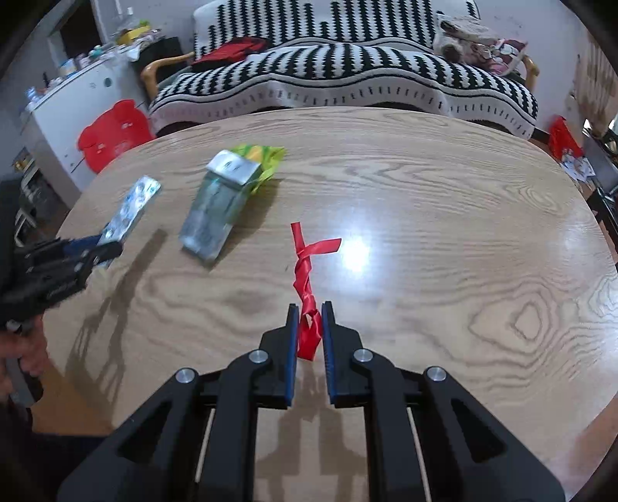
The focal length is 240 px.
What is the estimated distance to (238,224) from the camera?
9.49 inches

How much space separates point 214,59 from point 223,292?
1.06m

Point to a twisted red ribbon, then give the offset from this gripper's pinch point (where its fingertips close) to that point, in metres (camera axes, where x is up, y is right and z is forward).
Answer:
(304, 270), offset (0.026, -0.004, 0.010)

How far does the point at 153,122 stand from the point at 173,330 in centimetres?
103.1

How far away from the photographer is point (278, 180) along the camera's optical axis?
0.893 ft

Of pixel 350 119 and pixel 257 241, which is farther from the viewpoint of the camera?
pixel 350 119

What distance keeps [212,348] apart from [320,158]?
9.75 inches

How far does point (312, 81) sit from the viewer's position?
0.63m

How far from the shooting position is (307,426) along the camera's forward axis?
13.3cm

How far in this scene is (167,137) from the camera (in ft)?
1.42

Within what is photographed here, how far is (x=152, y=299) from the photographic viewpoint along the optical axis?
7.97 inches

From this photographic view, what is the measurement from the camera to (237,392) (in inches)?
2.35

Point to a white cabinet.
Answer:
[73,112]

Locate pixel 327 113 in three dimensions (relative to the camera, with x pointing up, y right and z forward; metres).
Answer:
(0.247, 0.031, 0.366)

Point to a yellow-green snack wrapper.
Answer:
[262,158]

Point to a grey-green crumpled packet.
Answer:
[212, 216]

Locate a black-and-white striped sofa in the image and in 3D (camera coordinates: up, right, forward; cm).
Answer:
(347,77), at (56.1, 12.0, 60.1)

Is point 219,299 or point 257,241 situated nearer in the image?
point 219,299

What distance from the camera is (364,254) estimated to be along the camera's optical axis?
0.20m

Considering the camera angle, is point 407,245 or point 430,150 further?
point 430,150

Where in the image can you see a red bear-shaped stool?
[114,133]

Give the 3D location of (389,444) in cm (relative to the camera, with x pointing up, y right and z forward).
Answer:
(-4.7, 1.9, 4.1)

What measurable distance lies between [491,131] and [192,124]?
99.6cm
